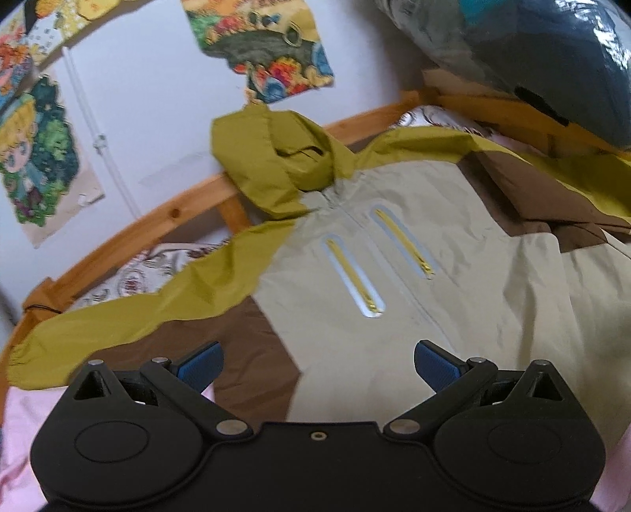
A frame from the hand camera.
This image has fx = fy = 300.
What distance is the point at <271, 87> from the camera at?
About 0.547 m from the camera.
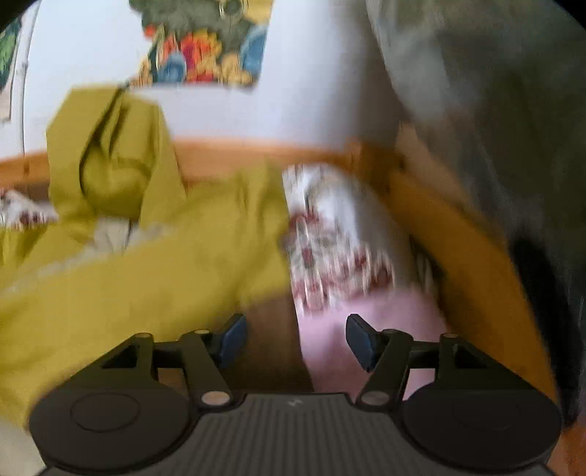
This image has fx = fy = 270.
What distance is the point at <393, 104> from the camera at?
About 0.404 m from the camera.
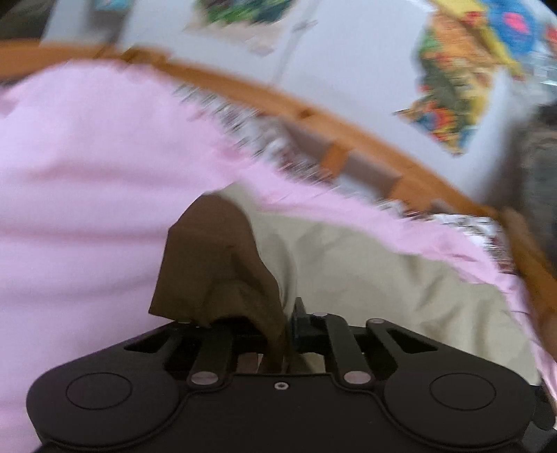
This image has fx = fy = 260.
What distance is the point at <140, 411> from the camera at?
About 0.043 m from the camera.
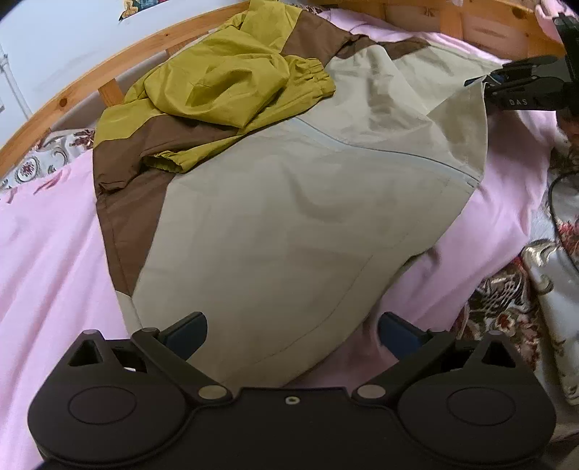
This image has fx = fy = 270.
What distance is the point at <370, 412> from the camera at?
About 0.052 m from the camera.
